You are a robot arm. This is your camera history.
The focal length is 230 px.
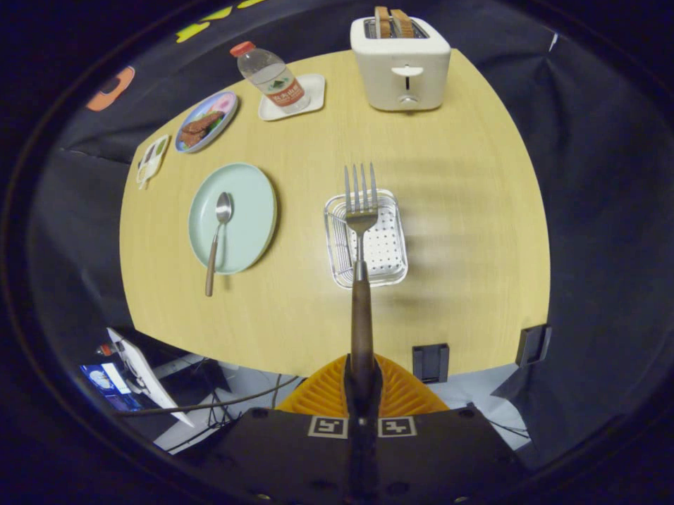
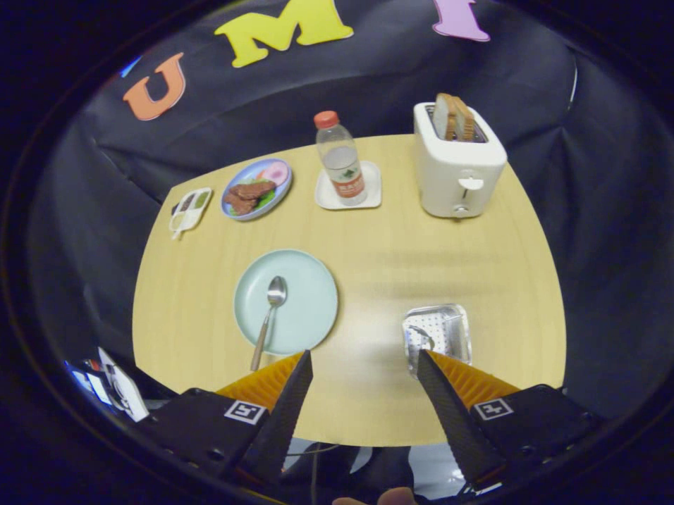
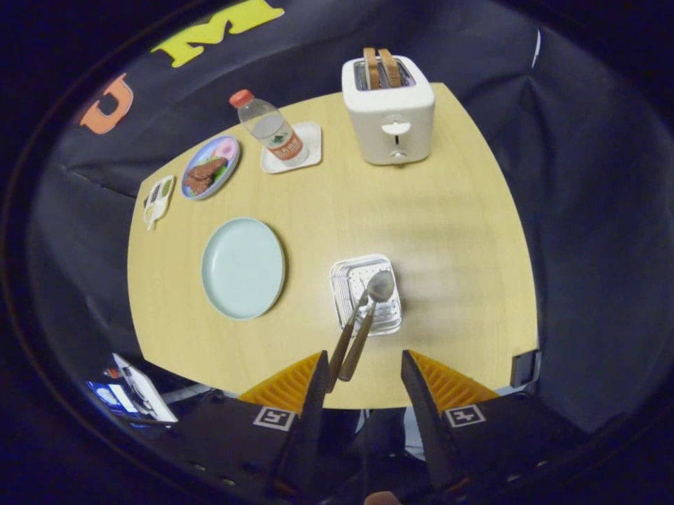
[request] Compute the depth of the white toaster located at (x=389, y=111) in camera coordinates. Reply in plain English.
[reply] About 22.8 cm.
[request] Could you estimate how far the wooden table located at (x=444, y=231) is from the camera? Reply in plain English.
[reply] 32.4 cm.
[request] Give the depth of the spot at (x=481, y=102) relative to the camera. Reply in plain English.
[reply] Close to 49.6 cm.
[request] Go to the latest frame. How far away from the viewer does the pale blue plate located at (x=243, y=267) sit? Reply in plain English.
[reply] About 41.3 cm.
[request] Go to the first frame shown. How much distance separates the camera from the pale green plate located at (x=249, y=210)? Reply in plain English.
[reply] Maybe 35.7 cm.
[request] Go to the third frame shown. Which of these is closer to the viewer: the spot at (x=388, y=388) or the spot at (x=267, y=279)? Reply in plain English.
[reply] The spot at (x=388, y=388) sits closer.
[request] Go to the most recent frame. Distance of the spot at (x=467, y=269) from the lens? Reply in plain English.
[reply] It's roughly 30.2 cm from the lens.
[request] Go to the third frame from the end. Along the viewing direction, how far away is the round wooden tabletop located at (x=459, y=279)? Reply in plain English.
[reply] Looks like 26.8 cm.
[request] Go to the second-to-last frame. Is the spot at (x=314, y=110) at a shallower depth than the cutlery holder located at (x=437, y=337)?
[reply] no
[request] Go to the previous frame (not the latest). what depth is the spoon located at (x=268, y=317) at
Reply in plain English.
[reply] Roughly 36.8 cm.
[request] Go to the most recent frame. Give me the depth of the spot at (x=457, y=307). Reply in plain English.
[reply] Depth: 29.5 cm.
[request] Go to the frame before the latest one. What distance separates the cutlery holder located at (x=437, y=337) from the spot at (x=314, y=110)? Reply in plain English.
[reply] approx 71.9 cm
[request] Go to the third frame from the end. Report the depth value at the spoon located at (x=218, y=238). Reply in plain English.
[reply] Depth: 37.9 cm.
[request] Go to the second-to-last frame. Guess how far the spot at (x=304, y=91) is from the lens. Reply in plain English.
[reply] The spot at (x=304, y=91) sits about 47.6 cm away.
